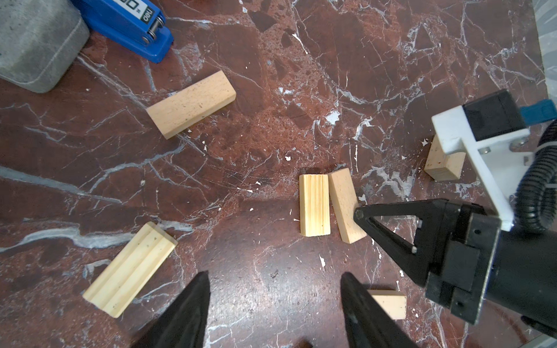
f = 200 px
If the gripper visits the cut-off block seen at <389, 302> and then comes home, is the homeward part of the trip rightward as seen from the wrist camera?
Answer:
no
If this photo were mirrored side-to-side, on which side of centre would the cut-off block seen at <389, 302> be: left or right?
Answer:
left
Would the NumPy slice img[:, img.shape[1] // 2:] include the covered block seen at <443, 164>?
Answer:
yes
